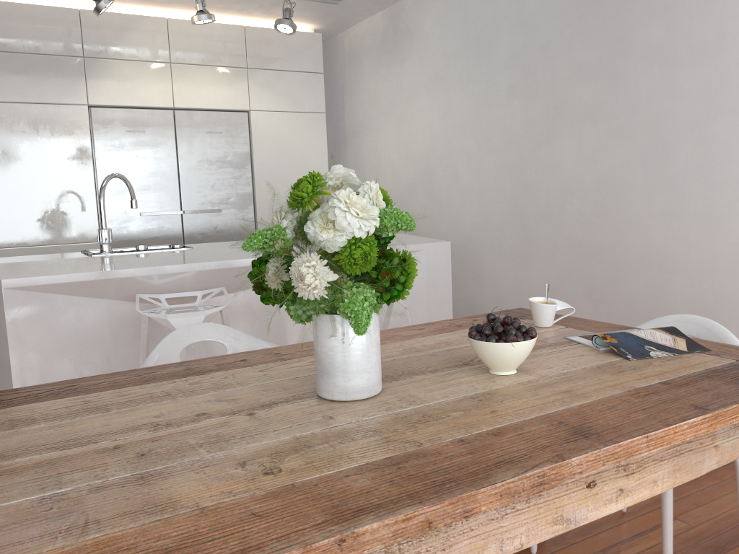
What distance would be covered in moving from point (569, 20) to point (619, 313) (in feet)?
4.93

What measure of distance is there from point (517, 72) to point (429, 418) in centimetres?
296

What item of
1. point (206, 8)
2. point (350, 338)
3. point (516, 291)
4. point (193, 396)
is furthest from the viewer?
point (206, 8)

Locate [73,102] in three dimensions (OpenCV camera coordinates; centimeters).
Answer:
(-195, -115, 423)

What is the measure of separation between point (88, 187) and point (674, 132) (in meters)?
3.57

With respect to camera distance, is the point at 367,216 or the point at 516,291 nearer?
the point at 367,216

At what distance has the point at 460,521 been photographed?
0.88m

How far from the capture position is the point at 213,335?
7.32ft

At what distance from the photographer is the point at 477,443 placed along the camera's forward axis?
0.98 m

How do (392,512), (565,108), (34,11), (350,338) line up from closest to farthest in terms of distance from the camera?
(392,512) → (350,338) → (565,108) → (34,11)

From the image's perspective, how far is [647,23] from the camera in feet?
9.43

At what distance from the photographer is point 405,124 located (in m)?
4.63

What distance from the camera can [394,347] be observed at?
5.38 feet

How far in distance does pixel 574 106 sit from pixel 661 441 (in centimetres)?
261

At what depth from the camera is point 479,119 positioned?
3.92 metres

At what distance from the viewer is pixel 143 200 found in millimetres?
4505

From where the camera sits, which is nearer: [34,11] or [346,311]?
[346,311]

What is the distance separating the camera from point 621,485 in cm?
105

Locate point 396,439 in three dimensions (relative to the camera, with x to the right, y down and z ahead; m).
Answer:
(0.04, 0.26, 1.01)

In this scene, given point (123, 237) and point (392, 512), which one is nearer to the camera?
point (392, 512)

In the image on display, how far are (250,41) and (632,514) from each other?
4.07 meters

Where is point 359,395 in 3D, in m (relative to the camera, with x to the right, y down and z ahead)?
(-0.02, 0.22, 1.21)

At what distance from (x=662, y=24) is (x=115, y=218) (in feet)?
11.5
